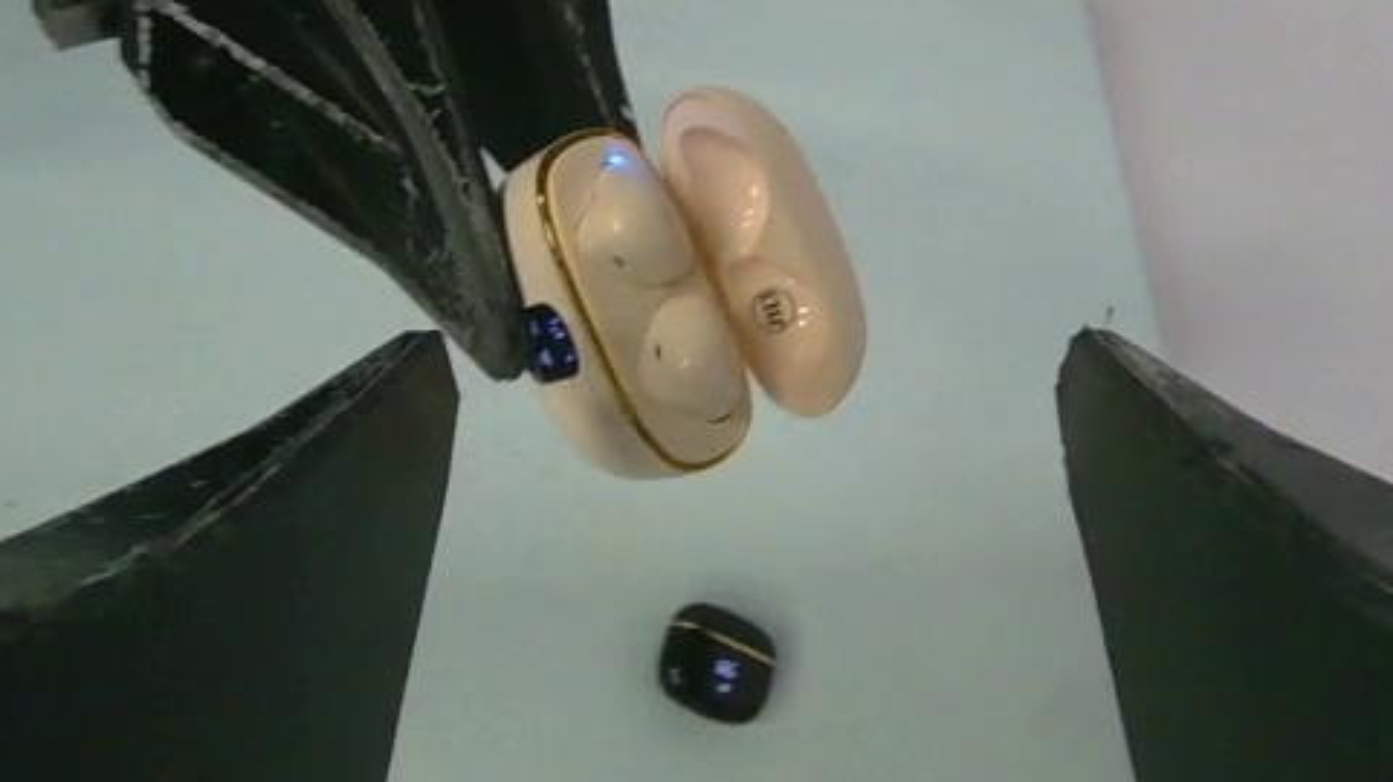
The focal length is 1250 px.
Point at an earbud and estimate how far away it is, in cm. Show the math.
Pixel: (629, 236)
Edges: (597, 177), (657, 286)
Span in pixels = √((657 - 597)² + (286 - 177)²) = 124 px
Actual span ≈ 1.8 cm
Distance = focal length · actual span / span in pixels = 1250 · 1.8 / 124 = 18.1 cm
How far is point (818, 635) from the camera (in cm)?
58.8
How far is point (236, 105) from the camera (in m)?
0.204
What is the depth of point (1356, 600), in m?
0.076
